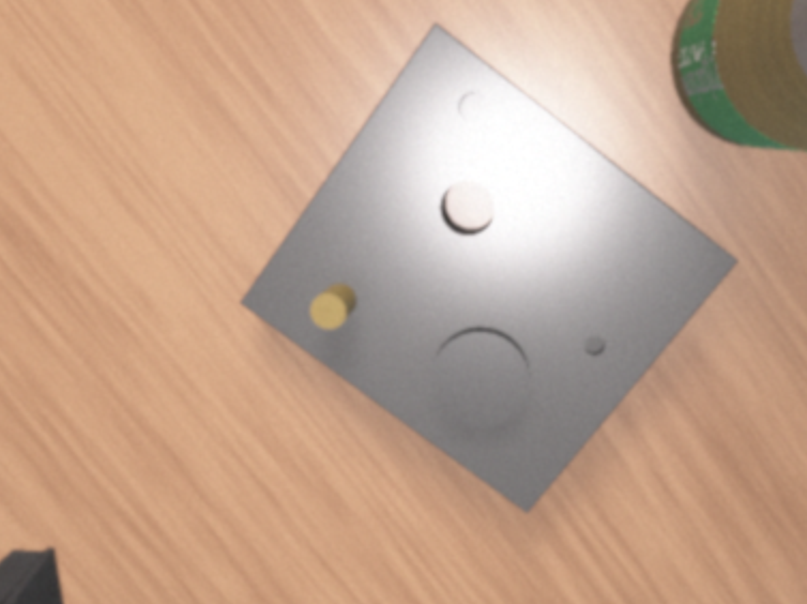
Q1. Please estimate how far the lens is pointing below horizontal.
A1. 78 degrees.

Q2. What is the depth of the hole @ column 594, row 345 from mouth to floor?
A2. 3 mm.

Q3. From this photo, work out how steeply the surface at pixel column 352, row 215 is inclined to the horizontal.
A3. 0 degrees.

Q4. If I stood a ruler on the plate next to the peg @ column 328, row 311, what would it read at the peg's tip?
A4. 16 mm.

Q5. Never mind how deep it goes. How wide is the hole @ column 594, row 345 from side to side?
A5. 5 mm.

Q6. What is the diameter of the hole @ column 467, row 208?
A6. 14 mm.

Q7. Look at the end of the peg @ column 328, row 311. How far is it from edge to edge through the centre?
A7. 9 mm.

